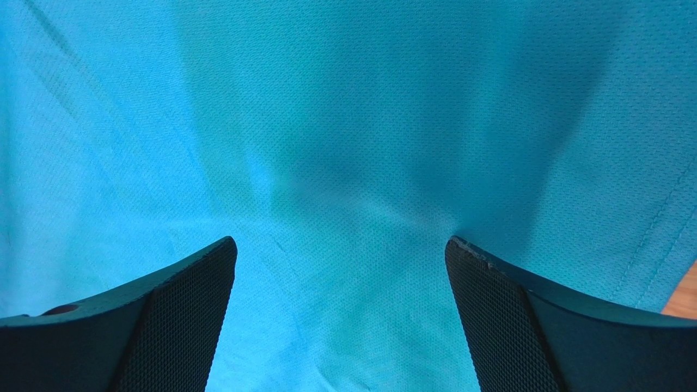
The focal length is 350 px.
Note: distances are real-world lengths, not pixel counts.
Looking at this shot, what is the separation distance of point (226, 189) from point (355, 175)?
0.066m

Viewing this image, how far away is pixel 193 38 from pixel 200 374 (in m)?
0.127

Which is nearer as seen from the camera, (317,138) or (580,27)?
(580,27)

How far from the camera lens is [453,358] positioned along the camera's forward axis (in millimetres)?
183

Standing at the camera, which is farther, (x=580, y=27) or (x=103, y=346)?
(x=580, y=27)

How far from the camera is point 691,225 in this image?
0.127m

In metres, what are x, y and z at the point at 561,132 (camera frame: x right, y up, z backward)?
(0.078, 0.023, -0.125)

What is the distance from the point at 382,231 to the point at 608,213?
88mm

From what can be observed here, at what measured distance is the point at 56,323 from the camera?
0.183 feet

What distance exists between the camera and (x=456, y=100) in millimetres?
129

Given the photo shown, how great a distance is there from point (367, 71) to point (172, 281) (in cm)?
9.7

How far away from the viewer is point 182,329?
0.098 meters

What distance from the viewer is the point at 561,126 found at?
0.124m

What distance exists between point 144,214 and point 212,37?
0.108m

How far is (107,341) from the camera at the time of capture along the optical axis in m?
0.067

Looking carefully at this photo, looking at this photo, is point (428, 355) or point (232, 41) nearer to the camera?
point (232, 41)

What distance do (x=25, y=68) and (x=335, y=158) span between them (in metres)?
0.162

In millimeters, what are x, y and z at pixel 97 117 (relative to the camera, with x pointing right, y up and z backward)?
(-123, 38, -173)

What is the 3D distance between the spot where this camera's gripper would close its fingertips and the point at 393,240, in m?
0.027

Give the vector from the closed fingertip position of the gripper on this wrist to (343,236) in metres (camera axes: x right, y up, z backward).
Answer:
(0.000, -0.003, -0.018)

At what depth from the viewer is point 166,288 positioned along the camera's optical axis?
90 mm

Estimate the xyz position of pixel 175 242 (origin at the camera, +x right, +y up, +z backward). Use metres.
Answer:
(-0.095, -0.027, -0.197)

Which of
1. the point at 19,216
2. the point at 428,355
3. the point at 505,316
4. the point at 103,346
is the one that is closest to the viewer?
the point at 103,346

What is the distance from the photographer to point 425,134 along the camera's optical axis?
137 mm

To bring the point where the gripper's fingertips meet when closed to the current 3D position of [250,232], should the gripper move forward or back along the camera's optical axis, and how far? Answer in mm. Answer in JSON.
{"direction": "forward", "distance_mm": 31}

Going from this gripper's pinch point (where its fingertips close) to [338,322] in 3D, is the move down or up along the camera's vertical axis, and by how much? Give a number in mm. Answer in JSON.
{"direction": "down", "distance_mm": 53}

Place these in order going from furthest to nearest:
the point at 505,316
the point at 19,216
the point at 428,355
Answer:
the point at 19,216 > the point at 428,355 > the point at 505,316
